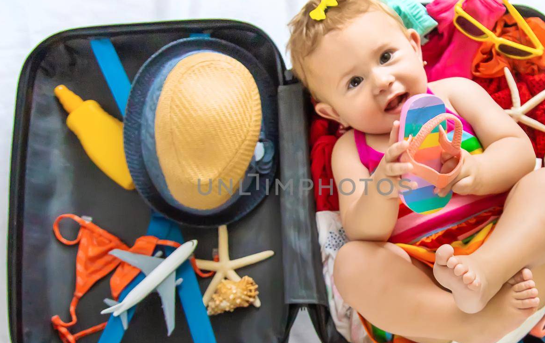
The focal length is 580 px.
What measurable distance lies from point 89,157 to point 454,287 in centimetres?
72

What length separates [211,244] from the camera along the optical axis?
1.10m

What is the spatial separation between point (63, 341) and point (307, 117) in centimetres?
60

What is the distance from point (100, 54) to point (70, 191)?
27cm

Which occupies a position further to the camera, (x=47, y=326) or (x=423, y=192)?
(x=47, y=326)

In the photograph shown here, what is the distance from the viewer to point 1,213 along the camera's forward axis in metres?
1.18

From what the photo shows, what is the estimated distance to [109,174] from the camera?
1098mm

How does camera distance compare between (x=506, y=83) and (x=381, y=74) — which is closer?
(x=381, y=74)

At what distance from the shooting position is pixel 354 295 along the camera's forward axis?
886 mm

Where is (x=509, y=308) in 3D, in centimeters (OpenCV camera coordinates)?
(34, 20, 80)

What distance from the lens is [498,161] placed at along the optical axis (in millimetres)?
884

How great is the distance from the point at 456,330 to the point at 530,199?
0.23 metres

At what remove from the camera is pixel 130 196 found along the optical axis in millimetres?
1120

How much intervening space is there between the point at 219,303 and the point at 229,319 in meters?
0.04

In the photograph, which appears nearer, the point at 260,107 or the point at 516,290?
the point at 516,290

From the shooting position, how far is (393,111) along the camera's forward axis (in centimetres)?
91

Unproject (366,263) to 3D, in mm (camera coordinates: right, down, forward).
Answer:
(146, 142, 877)

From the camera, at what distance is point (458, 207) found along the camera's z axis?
931 millimetres

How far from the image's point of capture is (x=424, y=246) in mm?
948

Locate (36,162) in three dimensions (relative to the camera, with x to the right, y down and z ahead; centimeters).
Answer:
(-44, -2, 110)

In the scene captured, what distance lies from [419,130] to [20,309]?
74 centimetres
